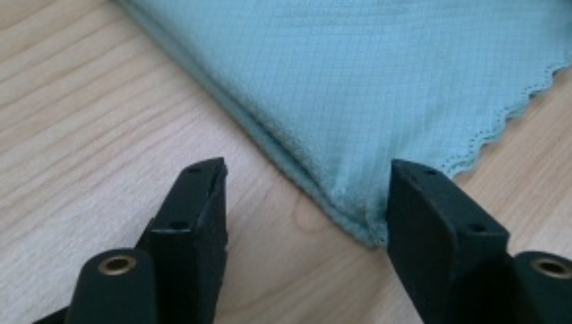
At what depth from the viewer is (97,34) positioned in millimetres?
135

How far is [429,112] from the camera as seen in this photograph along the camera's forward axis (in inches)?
4.52

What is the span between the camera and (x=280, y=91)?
0.11 m

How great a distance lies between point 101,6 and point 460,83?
117 mm

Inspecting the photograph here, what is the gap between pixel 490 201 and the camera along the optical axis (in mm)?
123

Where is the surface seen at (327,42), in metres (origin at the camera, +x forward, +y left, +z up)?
(0.119, -0.011, 0.033)

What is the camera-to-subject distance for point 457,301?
2.80 inches

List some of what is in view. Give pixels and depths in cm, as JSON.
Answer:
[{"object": "cloth", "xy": [360, 61], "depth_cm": 11.9}]

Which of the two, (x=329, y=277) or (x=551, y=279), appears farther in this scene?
(x=329, y=277)

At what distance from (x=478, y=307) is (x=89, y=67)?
12.1 centimetres

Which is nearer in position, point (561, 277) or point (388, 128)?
point (561, 277)

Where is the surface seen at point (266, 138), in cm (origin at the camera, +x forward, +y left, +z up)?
(11.0, 0.5, 0.6)

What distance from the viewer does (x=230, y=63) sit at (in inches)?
4.25

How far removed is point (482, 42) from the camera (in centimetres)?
13.4

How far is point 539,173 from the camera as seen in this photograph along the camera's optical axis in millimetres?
130

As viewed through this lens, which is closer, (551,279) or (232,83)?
(551,279)

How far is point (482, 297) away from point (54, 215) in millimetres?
100
